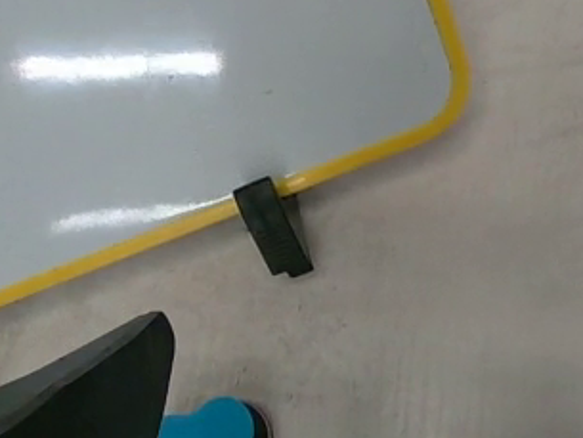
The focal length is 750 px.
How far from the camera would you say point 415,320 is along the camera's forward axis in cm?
25.0

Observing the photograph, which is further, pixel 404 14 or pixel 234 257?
pixel 234 257

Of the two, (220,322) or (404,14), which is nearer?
(404,14)

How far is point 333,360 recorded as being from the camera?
0.255 m

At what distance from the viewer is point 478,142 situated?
0.261 metres

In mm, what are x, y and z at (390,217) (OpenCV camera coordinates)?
(35, -1, 261)

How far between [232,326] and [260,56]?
94 mm

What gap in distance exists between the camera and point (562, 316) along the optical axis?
239 mm

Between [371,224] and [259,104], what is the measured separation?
0.056m

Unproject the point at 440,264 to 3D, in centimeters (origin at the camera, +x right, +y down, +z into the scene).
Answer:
(5.1, 1.6, 25.2)

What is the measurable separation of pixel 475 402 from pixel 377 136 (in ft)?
0.312

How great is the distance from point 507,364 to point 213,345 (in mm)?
103

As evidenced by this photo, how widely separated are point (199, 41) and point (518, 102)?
0.112 m

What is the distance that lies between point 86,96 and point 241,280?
3.15 inches

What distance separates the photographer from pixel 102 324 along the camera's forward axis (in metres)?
0.281

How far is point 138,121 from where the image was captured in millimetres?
255

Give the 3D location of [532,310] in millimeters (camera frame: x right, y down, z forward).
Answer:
(81, 31, 242)

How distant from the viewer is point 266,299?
0.874ft

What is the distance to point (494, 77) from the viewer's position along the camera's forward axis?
268mm

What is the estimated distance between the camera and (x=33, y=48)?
249mm
